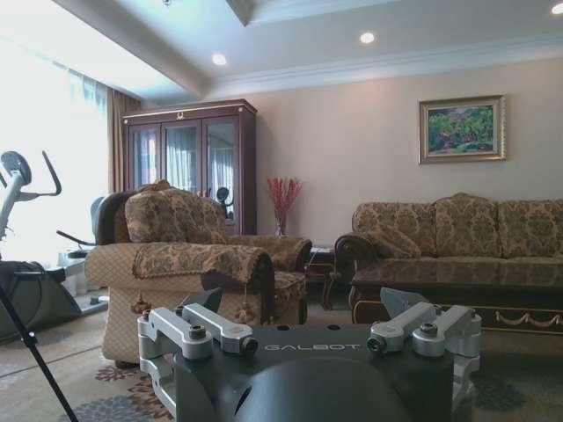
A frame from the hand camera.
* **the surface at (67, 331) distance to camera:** 2.388 metres.
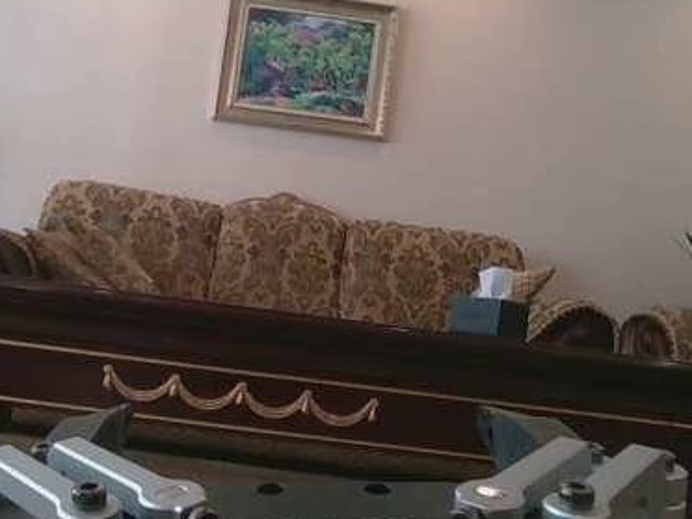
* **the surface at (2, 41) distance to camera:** 3.189 metres.
